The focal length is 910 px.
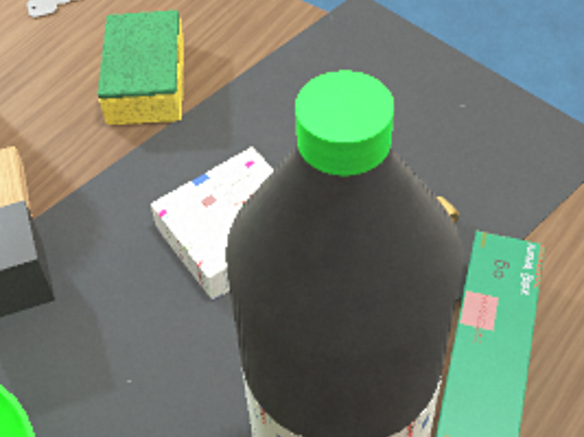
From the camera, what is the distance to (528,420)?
552 millimetres

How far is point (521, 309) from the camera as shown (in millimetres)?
549

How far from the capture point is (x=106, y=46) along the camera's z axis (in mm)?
700

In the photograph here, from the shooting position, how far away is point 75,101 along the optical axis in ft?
2.36

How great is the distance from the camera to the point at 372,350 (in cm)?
31.8

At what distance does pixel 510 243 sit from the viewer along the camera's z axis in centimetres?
57.6

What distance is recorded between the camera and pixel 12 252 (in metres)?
0.57
